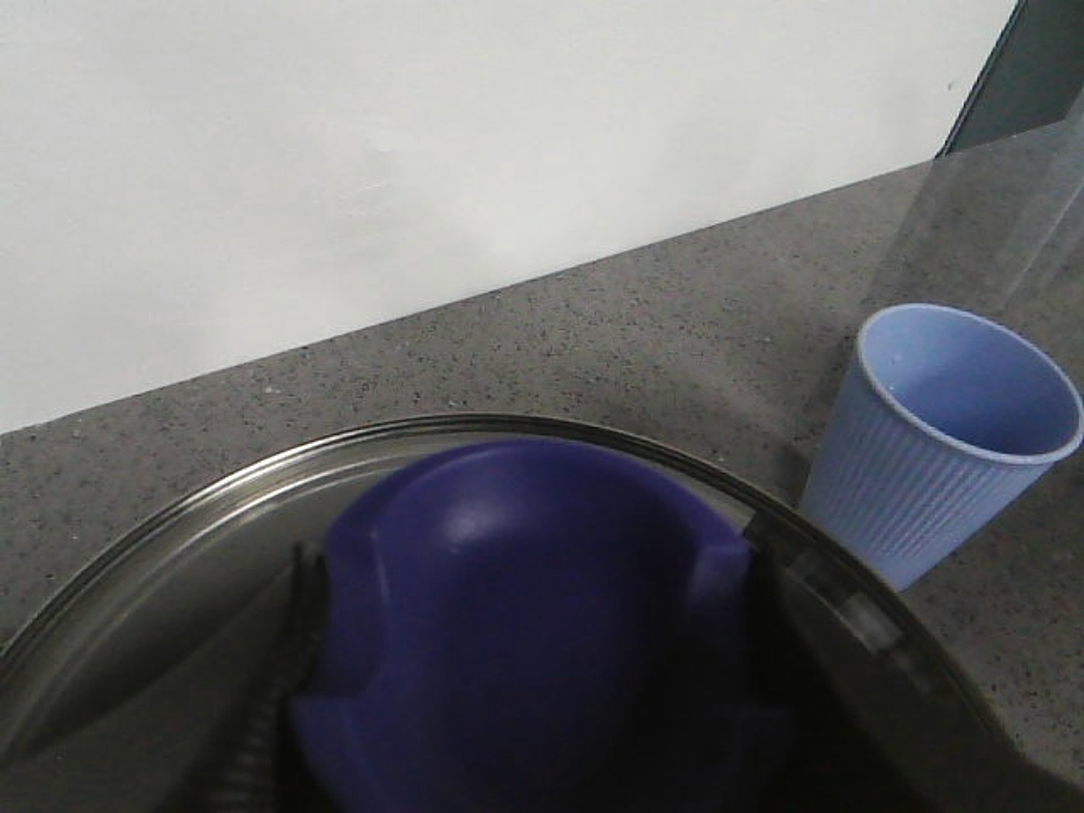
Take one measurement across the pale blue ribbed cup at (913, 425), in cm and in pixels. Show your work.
Physical span ≈ 7.2 cm
Endpoints: (847, 372), (1008, 502)
Span in the image = √((1008 - 847)² + (502 - 372)²) = 207 px
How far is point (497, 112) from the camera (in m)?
0.389
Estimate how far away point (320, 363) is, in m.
0.406
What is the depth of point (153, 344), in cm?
36.1
